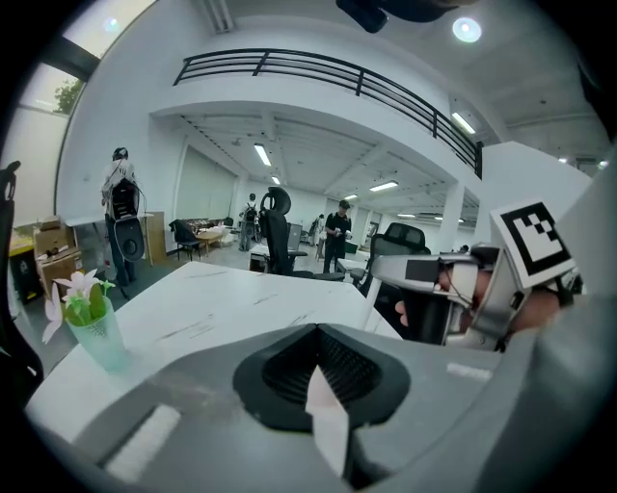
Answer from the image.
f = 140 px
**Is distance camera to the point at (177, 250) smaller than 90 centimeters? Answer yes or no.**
no

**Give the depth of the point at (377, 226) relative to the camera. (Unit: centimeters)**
roughly 478.7 centimeters

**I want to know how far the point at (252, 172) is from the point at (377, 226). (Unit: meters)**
roughly 4.815 meters

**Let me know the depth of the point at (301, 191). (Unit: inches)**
roughly 194.1 inches

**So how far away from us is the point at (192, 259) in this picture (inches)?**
roughly 98.4 inches

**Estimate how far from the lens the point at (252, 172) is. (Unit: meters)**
roughly 4.623 meters

